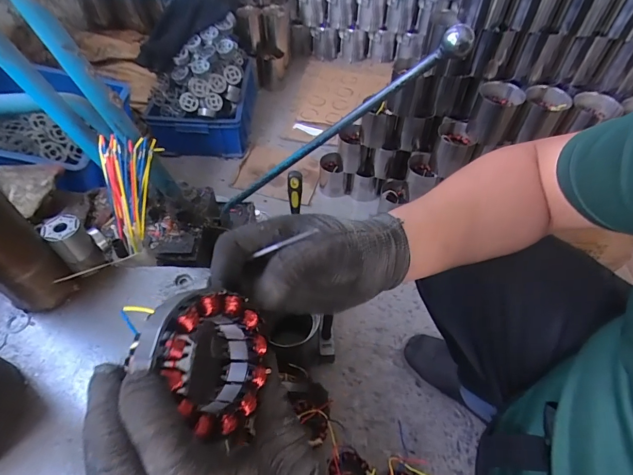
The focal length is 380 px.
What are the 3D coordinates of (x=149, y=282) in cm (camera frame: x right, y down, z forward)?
(-19.9, 5.4, 45.8)

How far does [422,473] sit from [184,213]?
2.006 ft

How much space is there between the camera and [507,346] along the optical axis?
46.8 cm

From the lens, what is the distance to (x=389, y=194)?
107.1 cm

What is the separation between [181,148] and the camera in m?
1.222

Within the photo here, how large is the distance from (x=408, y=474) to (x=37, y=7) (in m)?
0.851

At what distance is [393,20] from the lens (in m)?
1.579

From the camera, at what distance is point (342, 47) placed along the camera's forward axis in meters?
1.697

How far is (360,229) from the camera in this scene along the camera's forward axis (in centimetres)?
29.6

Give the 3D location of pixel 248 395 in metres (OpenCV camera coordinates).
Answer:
(-0.043, 0.099, 0.242)

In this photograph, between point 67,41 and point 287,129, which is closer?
point 67,41

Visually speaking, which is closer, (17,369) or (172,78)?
(17,369)

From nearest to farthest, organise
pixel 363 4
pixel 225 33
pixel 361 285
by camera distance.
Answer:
pixel 361 285 → pixel 225 33 → pixel 363 4

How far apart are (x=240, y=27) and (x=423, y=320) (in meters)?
1.227

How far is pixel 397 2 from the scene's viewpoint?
1.530 meters

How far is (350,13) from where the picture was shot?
161.1 cm

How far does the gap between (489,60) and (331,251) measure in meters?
0.792

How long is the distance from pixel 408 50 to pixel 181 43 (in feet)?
3.384

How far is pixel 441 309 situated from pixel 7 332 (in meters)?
0.511

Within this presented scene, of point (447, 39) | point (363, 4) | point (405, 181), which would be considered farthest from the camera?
point (363, 4)

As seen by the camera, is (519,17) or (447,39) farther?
(519,17)

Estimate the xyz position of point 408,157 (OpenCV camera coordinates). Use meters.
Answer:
(0.250, -0.217, 1.037)

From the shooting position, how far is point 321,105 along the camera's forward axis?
1442 mm
